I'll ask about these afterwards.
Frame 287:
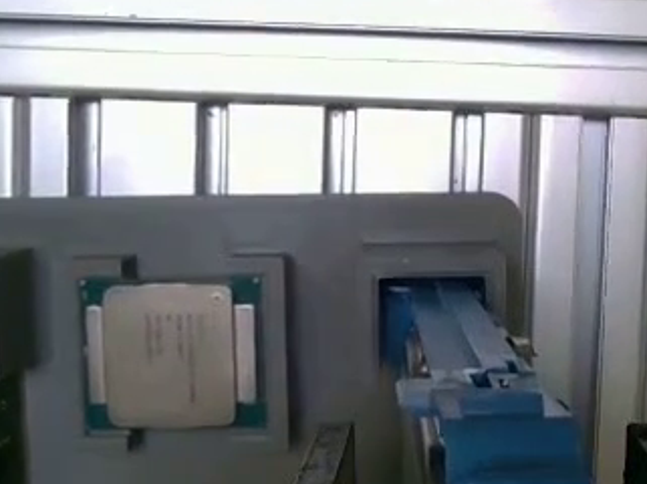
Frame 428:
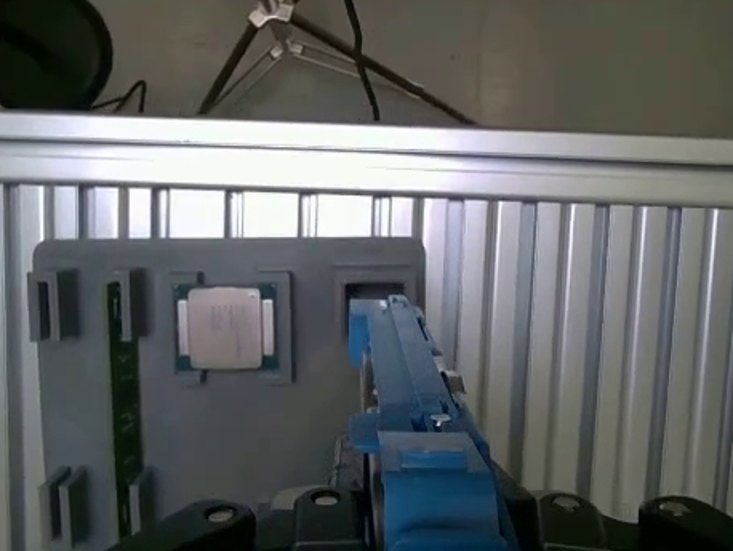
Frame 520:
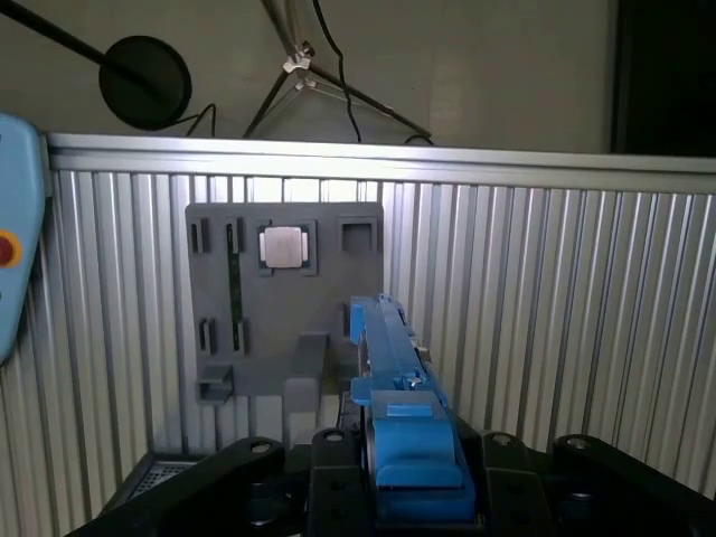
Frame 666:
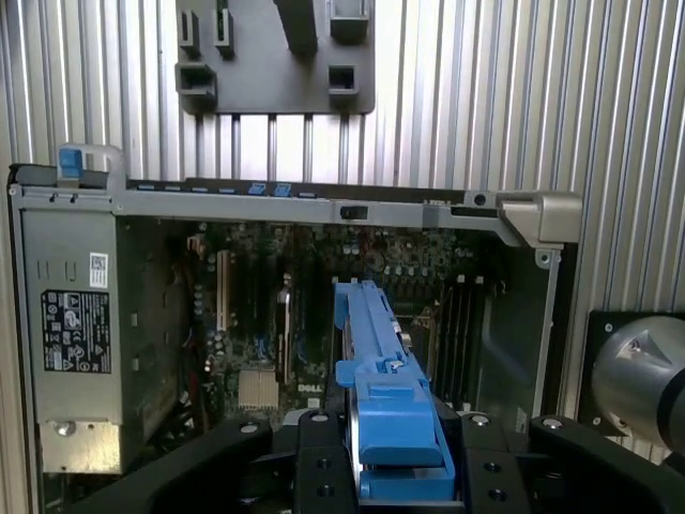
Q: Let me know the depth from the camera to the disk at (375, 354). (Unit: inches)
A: 6.0
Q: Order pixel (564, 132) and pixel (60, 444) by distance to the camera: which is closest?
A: pixel (60, 444)
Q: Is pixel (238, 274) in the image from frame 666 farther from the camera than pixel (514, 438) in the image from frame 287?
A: yes
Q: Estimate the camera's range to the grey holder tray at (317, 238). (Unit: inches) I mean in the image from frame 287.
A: 9.7
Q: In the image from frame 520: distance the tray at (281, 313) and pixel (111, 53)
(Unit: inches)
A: 43.2
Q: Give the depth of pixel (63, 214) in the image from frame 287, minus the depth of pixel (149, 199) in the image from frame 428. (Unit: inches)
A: -3.4
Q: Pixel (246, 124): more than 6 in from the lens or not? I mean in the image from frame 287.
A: yes
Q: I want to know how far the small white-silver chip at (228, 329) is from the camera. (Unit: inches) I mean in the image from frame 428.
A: 12.7
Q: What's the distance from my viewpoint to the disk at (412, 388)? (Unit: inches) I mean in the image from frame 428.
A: 6.2
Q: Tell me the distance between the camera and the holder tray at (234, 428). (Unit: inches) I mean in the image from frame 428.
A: 13.3
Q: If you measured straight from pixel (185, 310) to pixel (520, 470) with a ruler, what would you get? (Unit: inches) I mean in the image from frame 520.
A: 17.6
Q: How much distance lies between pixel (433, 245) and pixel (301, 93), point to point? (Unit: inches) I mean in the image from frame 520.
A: 34.2
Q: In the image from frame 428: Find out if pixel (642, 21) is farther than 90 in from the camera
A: no
